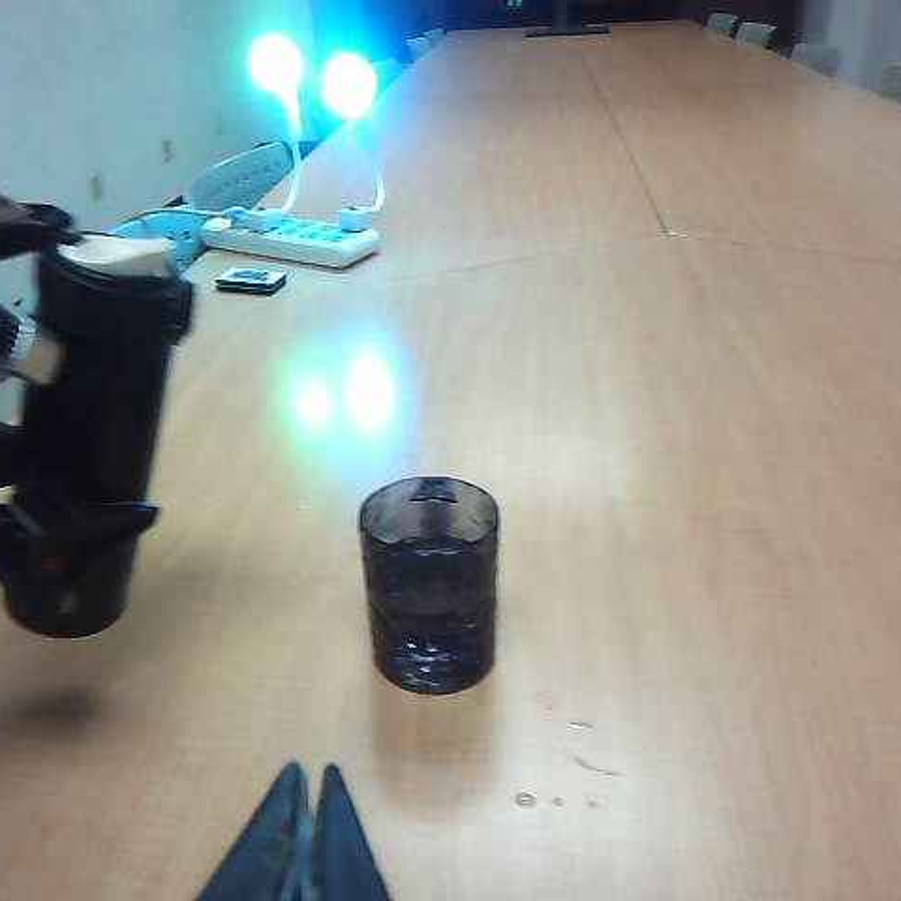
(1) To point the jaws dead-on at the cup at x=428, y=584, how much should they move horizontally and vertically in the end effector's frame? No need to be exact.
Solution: 3 centimeters to the right, 21 centimeters down
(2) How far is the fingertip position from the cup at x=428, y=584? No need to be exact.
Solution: ~35 centimeters
